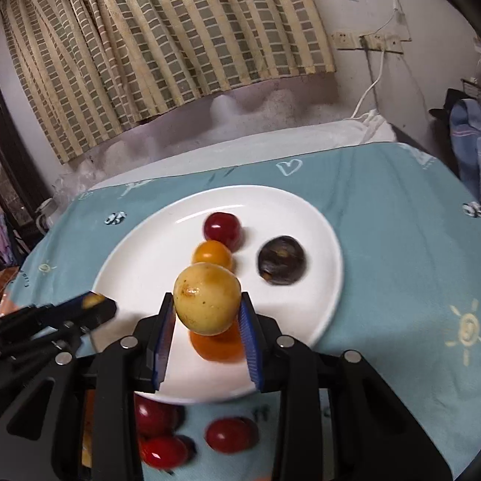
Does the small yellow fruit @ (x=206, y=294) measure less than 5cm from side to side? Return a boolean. true
